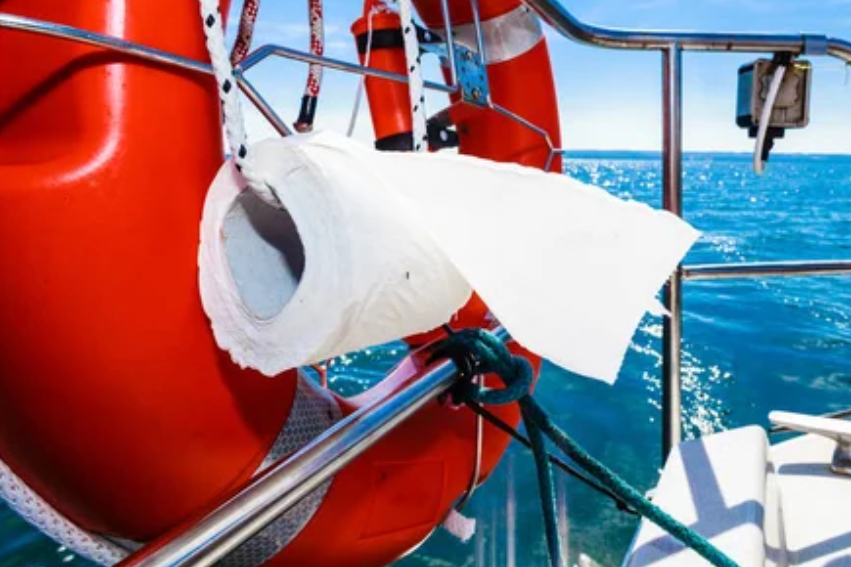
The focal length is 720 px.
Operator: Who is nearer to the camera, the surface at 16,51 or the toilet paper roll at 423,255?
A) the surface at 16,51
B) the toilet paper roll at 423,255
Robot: B
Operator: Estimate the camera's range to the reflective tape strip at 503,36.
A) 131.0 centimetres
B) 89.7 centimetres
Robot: B
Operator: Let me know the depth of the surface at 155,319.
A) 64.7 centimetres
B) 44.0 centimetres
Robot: B
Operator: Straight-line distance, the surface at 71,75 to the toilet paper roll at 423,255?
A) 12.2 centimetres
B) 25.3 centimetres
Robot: B
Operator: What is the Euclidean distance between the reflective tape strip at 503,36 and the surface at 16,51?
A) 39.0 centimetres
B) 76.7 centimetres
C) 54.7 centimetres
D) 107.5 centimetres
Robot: C
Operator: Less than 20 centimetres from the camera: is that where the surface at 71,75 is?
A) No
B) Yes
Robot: A
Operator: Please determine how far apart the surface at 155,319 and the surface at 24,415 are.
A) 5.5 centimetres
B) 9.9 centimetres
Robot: B
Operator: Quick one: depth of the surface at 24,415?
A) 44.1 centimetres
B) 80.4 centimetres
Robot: A
